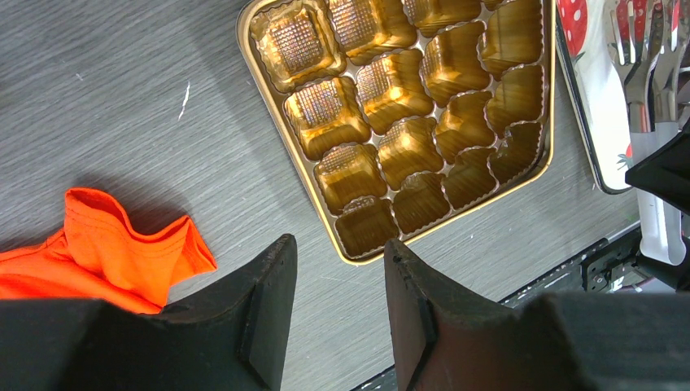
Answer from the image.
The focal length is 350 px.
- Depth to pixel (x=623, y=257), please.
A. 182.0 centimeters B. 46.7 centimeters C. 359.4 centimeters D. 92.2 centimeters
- B
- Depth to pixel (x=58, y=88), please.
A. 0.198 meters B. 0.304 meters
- A
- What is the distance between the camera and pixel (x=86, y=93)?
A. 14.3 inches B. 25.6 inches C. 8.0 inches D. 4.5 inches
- C
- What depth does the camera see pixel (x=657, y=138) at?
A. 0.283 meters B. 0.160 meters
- A
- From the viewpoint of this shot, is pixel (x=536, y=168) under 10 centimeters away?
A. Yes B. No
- B
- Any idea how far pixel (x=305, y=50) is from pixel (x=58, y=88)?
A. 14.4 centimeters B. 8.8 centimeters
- A
